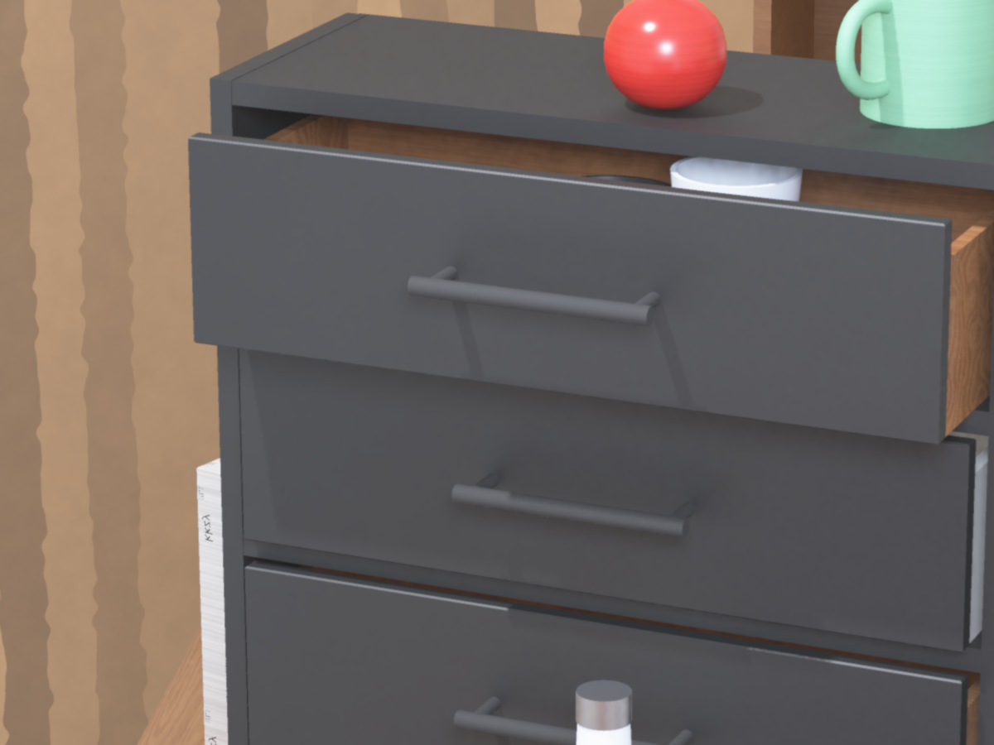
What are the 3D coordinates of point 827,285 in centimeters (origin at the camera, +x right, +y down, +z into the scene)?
(17.6, -4.6, 219.3)

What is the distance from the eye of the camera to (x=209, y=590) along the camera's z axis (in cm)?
285.8

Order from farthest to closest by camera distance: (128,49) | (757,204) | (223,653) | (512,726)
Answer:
(128,49)
(223,653)
(512,726)
(757,204)

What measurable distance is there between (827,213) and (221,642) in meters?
0.821

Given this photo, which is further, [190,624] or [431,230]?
[190,624]

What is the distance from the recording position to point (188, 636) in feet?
16.865

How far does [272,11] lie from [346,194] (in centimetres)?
268.1

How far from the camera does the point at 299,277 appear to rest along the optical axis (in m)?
2.327

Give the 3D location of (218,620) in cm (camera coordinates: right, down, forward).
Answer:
(-19.3, 17.2, 286.0)

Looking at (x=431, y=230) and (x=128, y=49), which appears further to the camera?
(x=128, y=49)

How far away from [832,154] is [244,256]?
343 mm

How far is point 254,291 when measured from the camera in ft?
7.683

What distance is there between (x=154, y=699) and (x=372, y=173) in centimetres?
292.5

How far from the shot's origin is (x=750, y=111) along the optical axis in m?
2.315

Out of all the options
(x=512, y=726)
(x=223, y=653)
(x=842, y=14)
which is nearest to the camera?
(x=512, y=726)

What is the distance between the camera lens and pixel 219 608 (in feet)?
9.371

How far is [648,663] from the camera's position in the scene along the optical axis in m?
2.369

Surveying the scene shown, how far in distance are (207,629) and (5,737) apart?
224.8cm

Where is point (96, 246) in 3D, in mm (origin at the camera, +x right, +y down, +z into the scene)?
(-478, -151, 4934)

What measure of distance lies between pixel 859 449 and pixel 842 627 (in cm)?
10.7

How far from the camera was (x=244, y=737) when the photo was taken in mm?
2515

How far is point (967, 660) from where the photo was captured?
2.298 meters

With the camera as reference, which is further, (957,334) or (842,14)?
(842,14)
